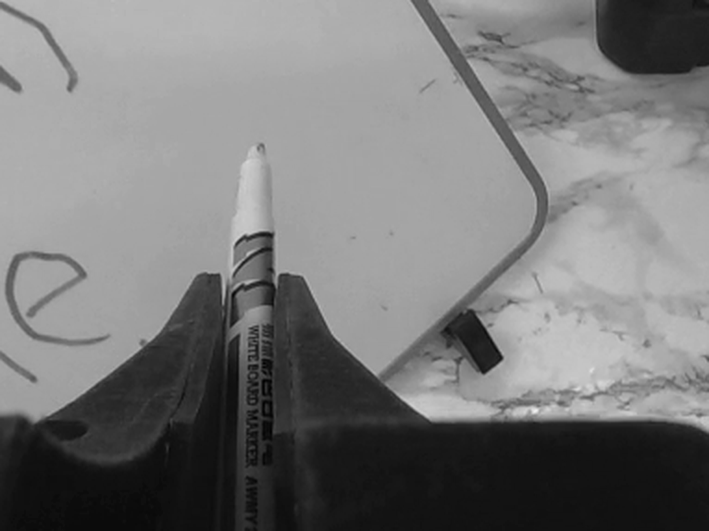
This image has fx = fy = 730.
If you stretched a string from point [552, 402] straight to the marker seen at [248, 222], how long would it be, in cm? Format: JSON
{"answer_cm": 25.0}
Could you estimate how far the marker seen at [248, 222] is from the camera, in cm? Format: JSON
{"answer_cm": 15.7}
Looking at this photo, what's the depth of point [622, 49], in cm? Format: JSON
{"answer_cm": 37.8}
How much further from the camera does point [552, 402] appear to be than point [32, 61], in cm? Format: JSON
{"answer_cm": 12.2}
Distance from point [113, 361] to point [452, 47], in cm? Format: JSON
{"answer_cm": 19.3}
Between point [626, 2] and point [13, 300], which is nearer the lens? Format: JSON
{"answer": "point [13, 300]"}
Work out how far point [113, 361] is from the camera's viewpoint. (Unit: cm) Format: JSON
{"answer_cm": 29.8}
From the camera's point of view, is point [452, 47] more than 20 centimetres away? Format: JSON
{"answer": true}
